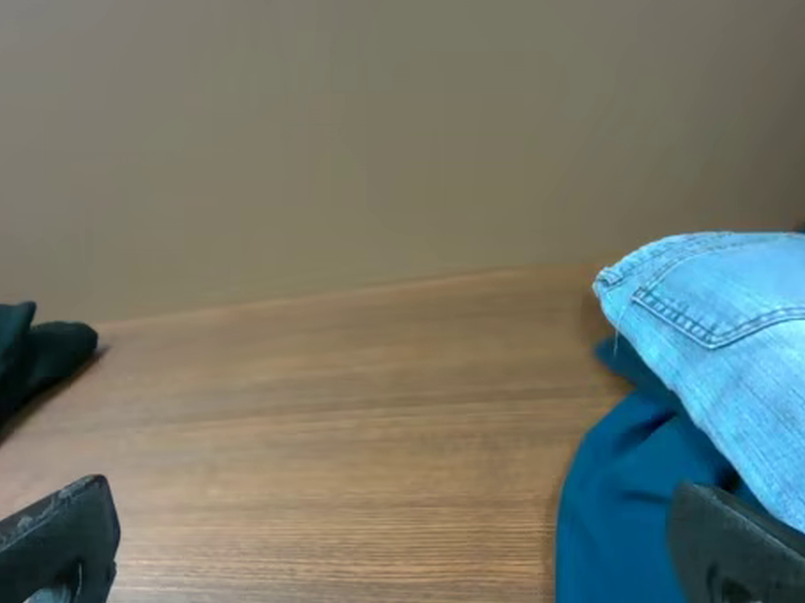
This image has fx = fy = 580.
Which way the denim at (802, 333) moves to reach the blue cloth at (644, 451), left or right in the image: left.
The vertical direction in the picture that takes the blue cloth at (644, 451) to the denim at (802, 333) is up.
